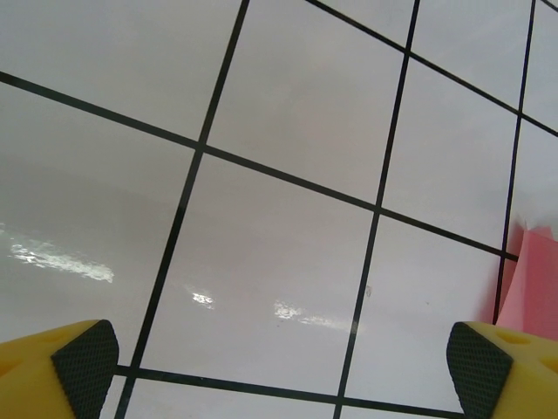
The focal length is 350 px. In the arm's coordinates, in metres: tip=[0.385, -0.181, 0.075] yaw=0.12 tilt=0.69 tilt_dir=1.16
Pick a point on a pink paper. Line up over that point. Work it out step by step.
Pink paper: at (529, 309)
Where the gripper would land: (224, 303)
Gap right in the picture ~ 0.202 m
Gap up in the picture ~ -0.014 m
Picture right, in the arm's axes = (cos(yaw), sin(yaw)) = (cos(0.12), sin(0.12)) = (0.993, 0.120)
Picture up, in the arm's axes = (-sin(yaw), cos(yaw)) = (-0.120, 0.993)
Move = gap right * picture right + gap up * picture up = 0.202 * (0.993, 0.120) + (-0.014) * (-0.120, 0.993) = (0.202, 0.010) m
Goal = tip + move = (0.385, -0.181) + (0.202, 0.010) = (0.587, -0.171) m
Distance to move = sqrt(0.202**2 + 0.010**2) = 0.202 m
Lined up to begin with (within 0.02 m)? 0.202 >= 0.02, so no
